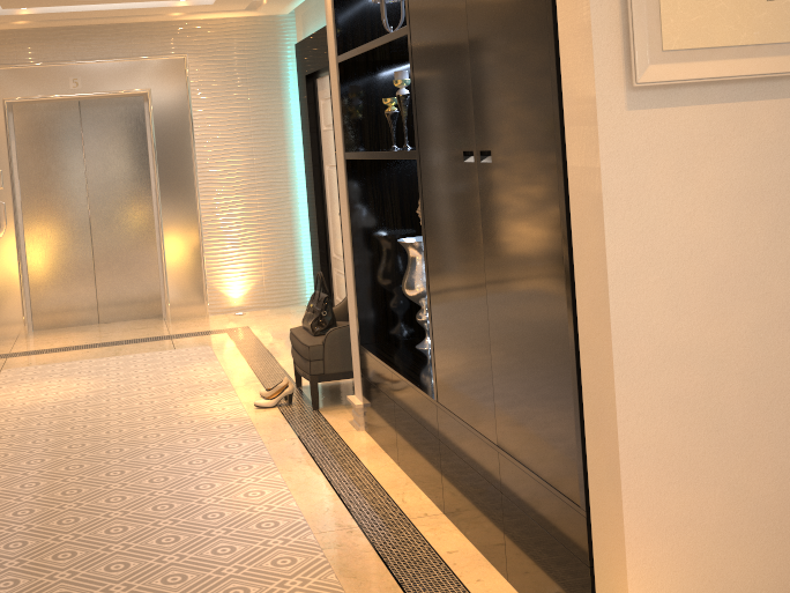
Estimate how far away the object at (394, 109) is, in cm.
470.3
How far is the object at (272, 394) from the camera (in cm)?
578.6
